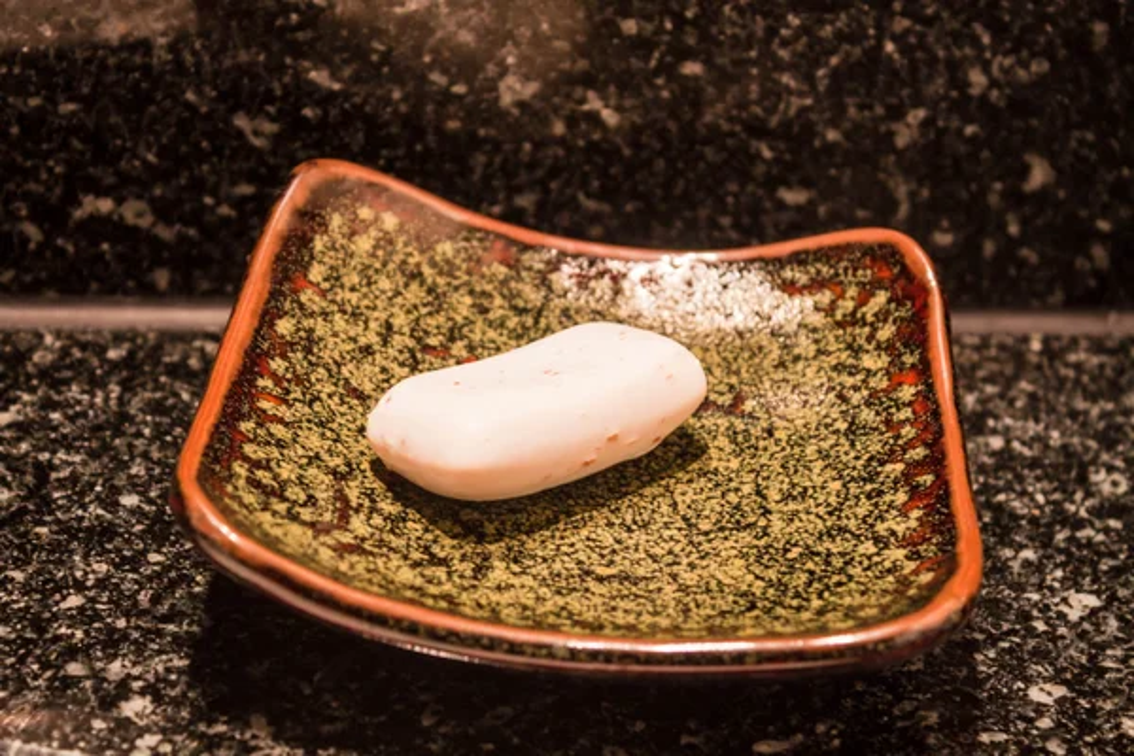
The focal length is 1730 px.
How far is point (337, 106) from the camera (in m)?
0.348
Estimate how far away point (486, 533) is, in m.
0.278
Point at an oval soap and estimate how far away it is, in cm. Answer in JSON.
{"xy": [537, 411], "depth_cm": 27.5}
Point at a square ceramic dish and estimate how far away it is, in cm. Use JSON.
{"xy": [617, 547], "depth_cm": 28.0}
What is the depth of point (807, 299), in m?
0.330
